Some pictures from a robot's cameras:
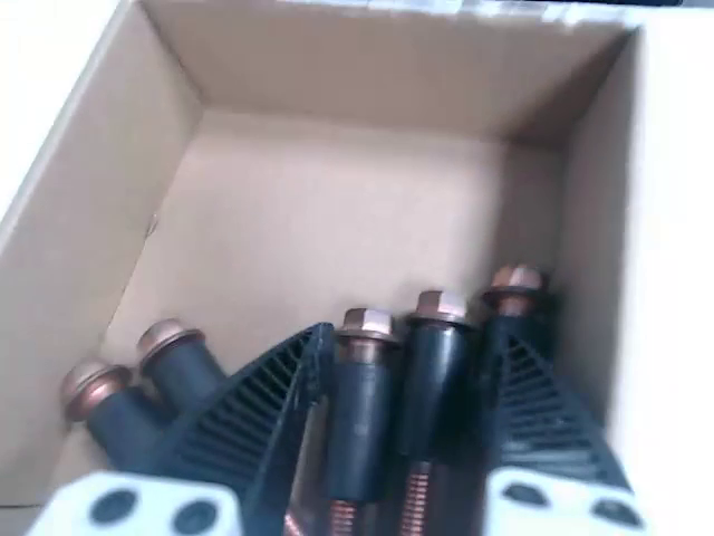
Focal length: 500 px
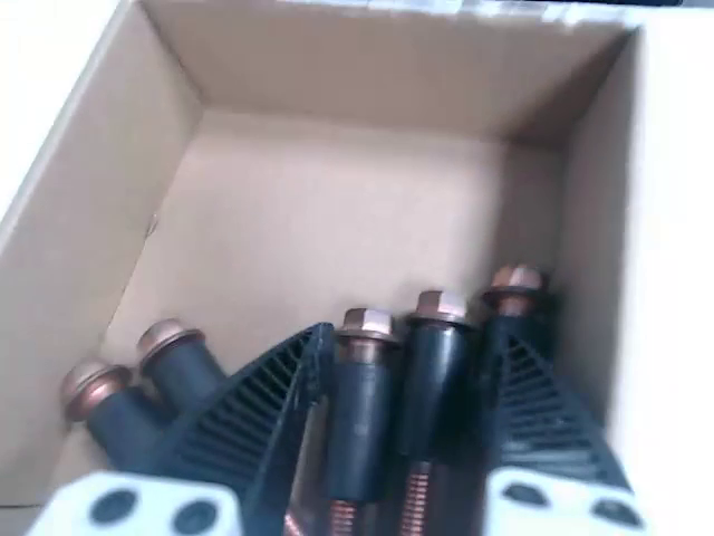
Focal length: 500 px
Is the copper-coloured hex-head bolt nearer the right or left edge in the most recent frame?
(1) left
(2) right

(1)

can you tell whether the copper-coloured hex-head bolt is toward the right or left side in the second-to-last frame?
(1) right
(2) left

(2)

